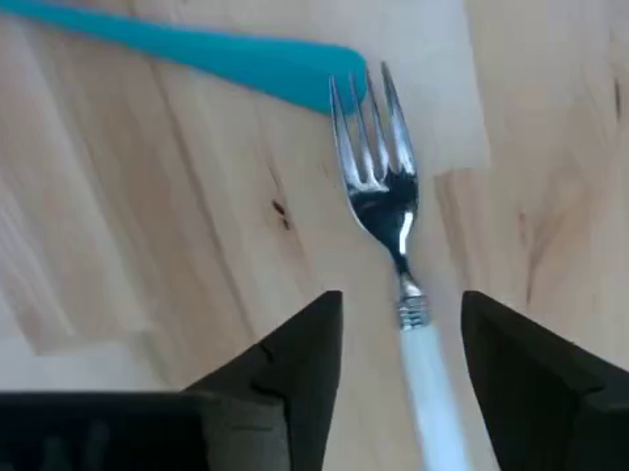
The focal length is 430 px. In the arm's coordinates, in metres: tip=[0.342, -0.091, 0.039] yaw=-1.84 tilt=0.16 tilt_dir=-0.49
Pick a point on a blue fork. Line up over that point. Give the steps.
Blue fork: at (188, 49)
Going straight down, the gripper lands at: (391, 267)
Offset right in the image ~ -0.064 m
Offset up in the image ~ 0.071 m
Image right, in the arm's axes = (cos(yaw), sin(yaw)) = (cos(-1.84), sin(-1.84)) = (-0.266, -0.964)
Image up, in the arm's axes = (-sin(yaw), cos(yaw)) = (0.964, -0.266)
Move = offset right * image right + offset up * image up = -0.064 * (-0.266, -0.964) + 0.071 * (0.964, -0.266) = (0.085, 0.043) m
Goal = tip + move = (0.342, -0.091) + (0.085, 0.043) = (0.427, -0.048) m
Distance to move = sqrt(0.085**2 + 0.043**2) = 0.095 m
Lined up to begin with (within 0.02 m)? 0.095 >= 0.02, so no
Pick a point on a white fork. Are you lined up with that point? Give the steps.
White fork: at (405, 283)
Going straight down, the gripper lands at: (391, 267)
Offset right in the image ~ 0.005 m
Offset up in the image ~ -0.006 m
Image right, in the arm's axes = (cos(yaw), sin(yaw)) = (cos(-1.84), sin(-1.84)) = (-0.266, -0.964)
Image up, in the arm's axes = (-sin(yaw), cos(yaw)) = (0.964, -0.266)
Move = offset right * image right + offset up * image up = 0.005 * (-0.266, -0.964) + (-0.006) * (0.964, -0.266) = (-0.007, -0.003) m
Goal = tip + move = (0.342, -0.091) + (-0.007, -0.003) = (0.335, -0.094) m
Distance to move = sqrt((-0.007)**2 + (-0.003)**2) = 0.008 m
Lined up (within 0.02 m)? 0.008 < 0.02, so yes
